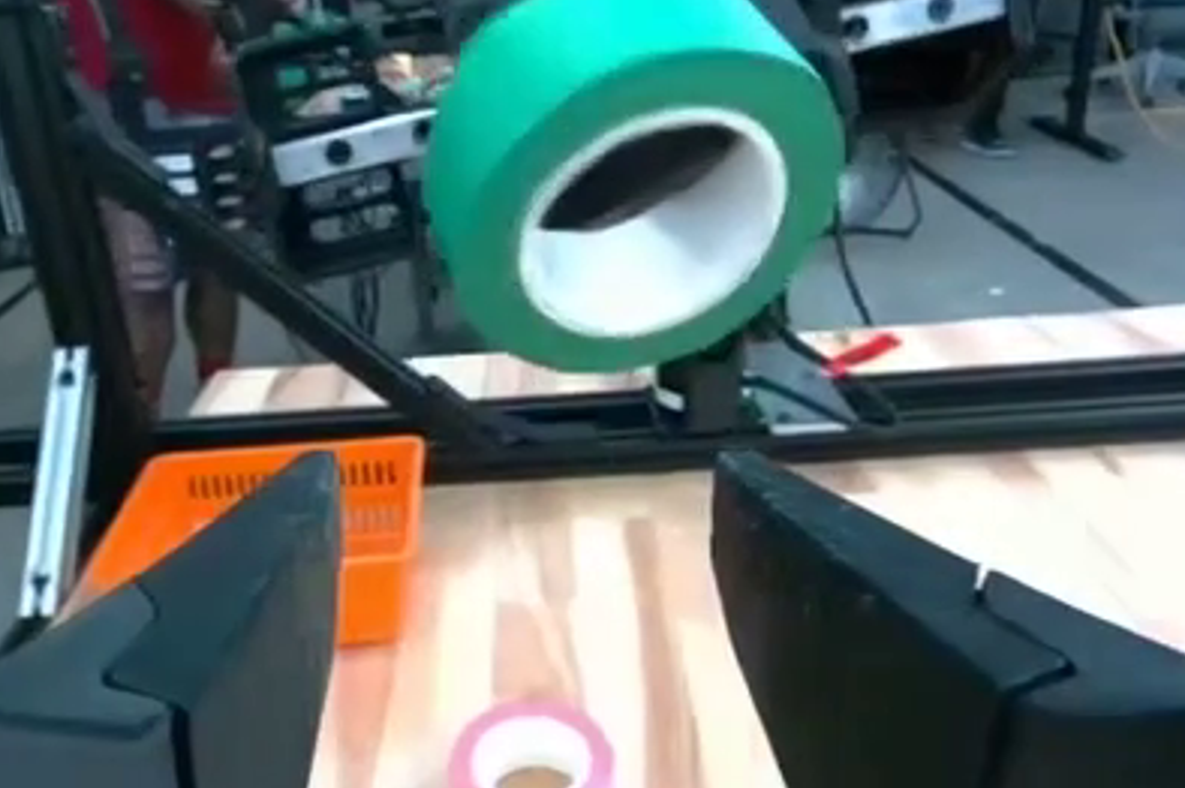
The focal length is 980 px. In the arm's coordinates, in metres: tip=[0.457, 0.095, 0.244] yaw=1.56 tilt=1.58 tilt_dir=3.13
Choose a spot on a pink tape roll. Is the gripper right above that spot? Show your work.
Pink tape roll: at (530, 765)
Spot straight below the gripper: below the picture
Offset right in the picture ≈ -0.014 m
Offset up in the picture ≈ 0.209 m
Picture right, in the arm's axes = (cos(yaw), sin(yaw)) = (cos(1.56), sin(1.56)) = (0.011, 1.000)
Picture up, in the arm's axes = (-sin(yaw), cos(yaw)) = (-1.000, 0.011)
Move = offset right × picture right + offset up × picture up = -0.014 × (0.011, 1.000) + 0.209 × (-1.000, 0.011) = (-0.209, -0.012) m
New position = tip + move = (0.457, 0.095) + (-0.209, -0.012) = (0.248, 0.083) m
Length of the move = √((-0.209)² + (-0.012)²) = 0.209 m
Lined up (within 0.02 m)? 0.209 ≥ 0.02, so no
